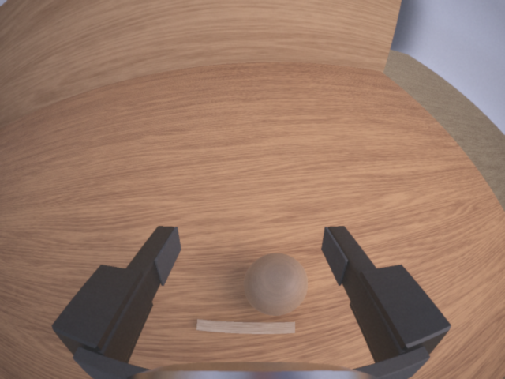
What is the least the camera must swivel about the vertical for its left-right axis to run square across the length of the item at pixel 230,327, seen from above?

approximately 89 degrees

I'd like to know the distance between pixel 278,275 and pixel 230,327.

approximately 2.7 in

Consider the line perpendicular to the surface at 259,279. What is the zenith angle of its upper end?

approximately 34 degrees

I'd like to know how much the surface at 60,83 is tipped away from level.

approximately 90 degrees

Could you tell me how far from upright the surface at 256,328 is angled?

approximately 90 degrees

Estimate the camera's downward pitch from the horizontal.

approximately 51 degrees

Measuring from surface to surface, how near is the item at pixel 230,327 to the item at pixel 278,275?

approximately 0.4 in

